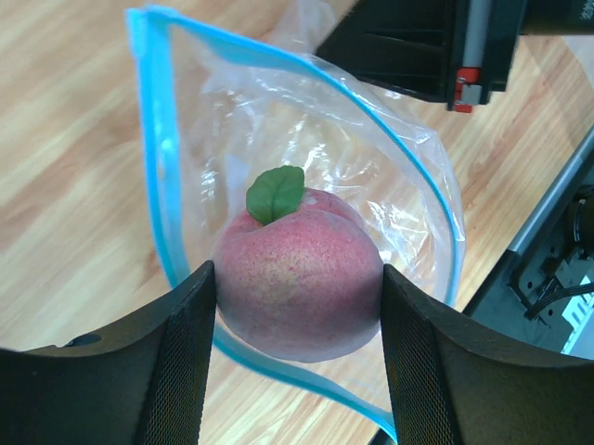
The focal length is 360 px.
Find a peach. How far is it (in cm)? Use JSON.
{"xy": [300, 275], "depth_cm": 11.9}
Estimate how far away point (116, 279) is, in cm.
19.1
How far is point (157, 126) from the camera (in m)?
0.192
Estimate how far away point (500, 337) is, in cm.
7.7
